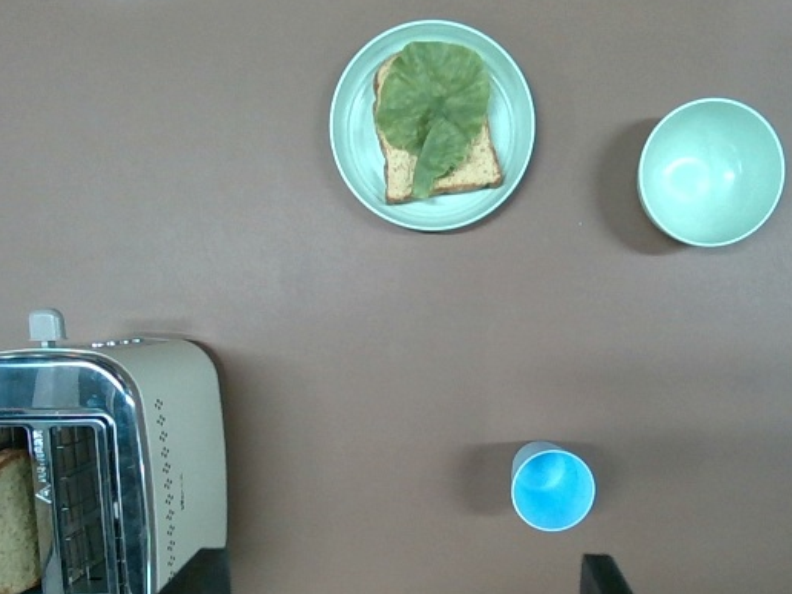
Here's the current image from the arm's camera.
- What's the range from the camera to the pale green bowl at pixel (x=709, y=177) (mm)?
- About 588 millimeters from the camera.
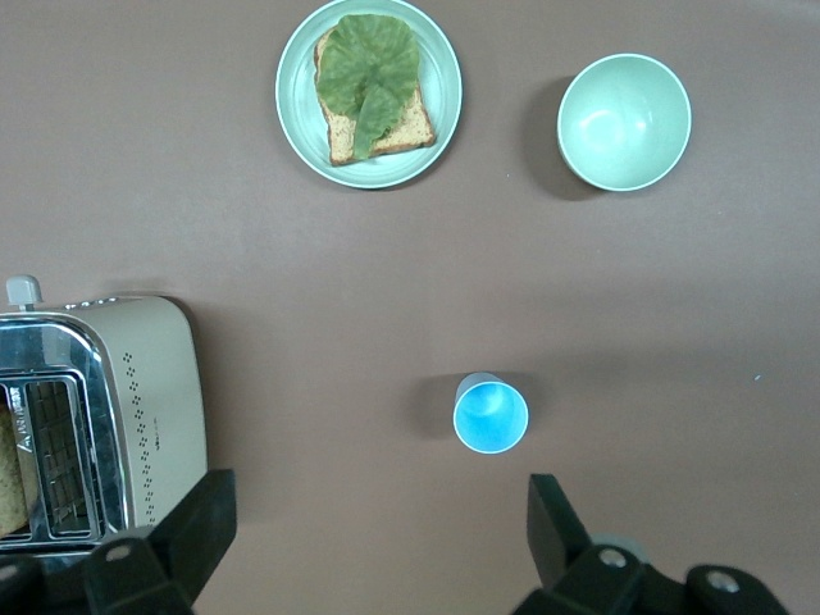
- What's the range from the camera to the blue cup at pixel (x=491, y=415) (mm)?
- About 589 millimeters from the camera.
